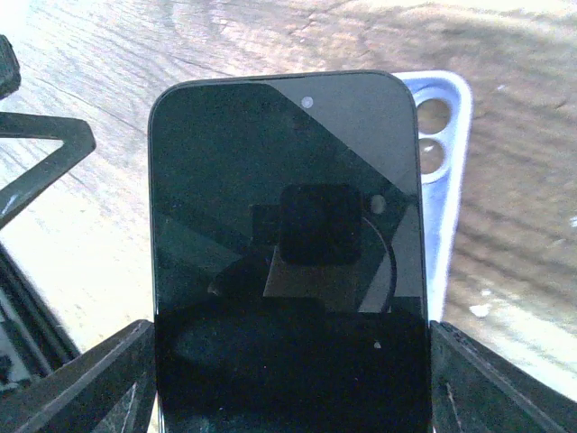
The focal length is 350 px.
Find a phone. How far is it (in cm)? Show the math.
Pixel: (287, 221)
Edge pixels: (153, 260), (422, 250)
Size in pixels = sqrt((422 - 153)^2 + (260 - 250)^2) = 269 px
True size: about 7.0 cm
Distance from the camera = focal length * true size / size in pixels = 350 * 7.0 / 269 = 9.1 cm
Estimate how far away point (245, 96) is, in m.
0.093
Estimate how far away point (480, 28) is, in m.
0.146
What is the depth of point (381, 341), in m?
0.089
